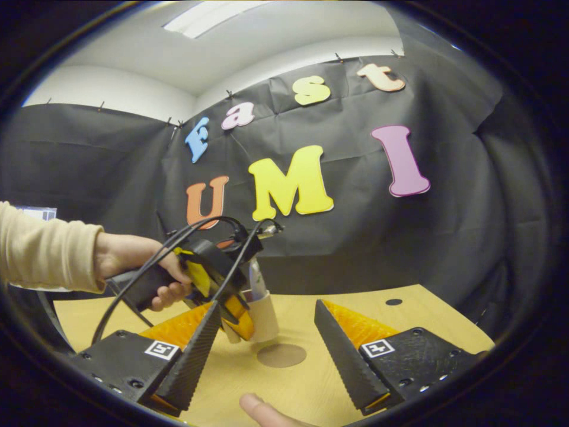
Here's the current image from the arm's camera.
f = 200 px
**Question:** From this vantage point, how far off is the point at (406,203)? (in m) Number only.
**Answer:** 0.521

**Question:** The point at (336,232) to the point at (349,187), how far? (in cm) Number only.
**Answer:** 18.2

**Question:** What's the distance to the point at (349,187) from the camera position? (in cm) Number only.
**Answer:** 62.8

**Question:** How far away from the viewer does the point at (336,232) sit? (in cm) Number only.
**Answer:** 62.3

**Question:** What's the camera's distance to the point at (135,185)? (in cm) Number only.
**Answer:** 91.7

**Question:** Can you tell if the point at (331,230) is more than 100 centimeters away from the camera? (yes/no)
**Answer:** no

